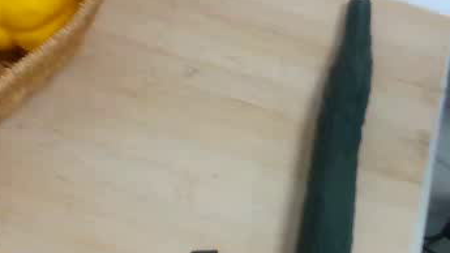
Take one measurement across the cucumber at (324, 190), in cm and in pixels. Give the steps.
Real size ~ 3.4 cm
Opposite edges: (305, 189), (354, 193)
Size in pixels = sqrt((354 - 305)**2 + (193 - 189)**2) = 49 px
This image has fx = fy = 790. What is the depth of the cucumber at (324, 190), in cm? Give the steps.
Depth = focal length * real size / size in pixels = 790 * 3.4 / 49 = 54.8 cm
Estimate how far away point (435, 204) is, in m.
1.375
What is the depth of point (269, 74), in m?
0.608
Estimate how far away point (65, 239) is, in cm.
52.2
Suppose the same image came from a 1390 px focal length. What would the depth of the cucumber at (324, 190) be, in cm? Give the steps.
Depth = focal length * real size / size in pixels = 1390 * 3.4 / 49 = 96.4 cm
